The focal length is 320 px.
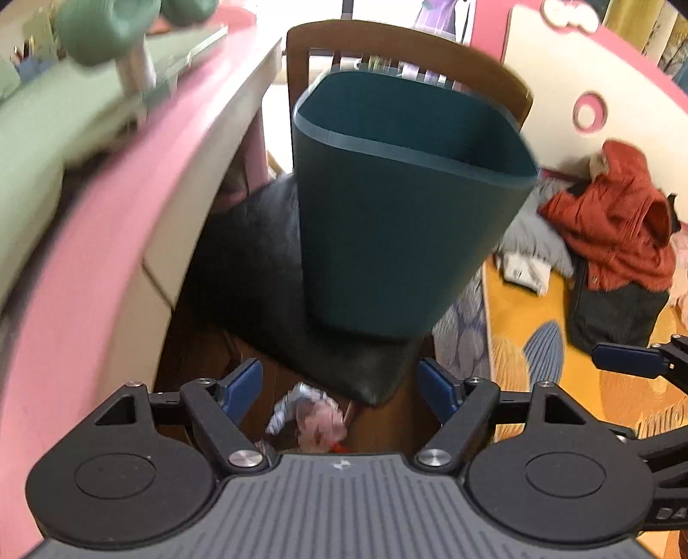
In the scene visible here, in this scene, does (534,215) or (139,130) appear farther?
(534,215)

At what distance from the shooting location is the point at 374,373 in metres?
0.424

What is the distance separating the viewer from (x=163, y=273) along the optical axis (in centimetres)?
20.3

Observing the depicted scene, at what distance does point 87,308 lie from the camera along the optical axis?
0.127 m

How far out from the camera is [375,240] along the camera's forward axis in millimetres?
278

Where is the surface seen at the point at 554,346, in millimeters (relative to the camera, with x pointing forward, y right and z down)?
(502, 390, 116)

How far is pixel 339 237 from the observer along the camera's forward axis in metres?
0.285

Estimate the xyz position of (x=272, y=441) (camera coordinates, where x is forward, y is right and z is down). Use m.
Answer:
(0.742, -0.188, 0.404)

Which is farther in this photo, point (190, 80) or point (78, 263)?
point (190, 80)

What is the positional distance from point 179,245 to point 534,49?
70.9 centimetres

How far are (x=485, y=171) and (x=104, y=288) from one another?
1.309 ft

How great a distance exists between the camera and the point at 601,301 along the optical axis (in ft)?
1.661

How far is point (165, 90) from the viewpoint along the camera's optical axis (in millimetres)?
205

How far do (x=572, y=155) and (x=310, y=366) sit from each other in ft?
2.489

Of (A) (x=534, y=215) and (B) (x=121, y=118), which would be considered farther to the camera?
(A) (x=534, y=215)

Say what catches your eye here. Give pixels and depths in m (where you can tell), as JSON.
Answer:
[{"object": "teal bin", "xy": [399, 216], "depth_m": 0.248}, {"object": "dark bag", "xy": [615, 314], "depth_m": 0.494}, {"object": "wooden chair", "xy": [412, 47], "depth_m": 0.425}, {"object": "red jacket", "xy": [619, 223]}, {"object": "yellow rug", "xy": [524, 321], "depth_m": 0.523}]

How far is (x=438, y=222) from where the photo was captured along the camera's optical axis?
0.810 ft

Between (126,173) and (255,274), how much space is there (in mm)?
316
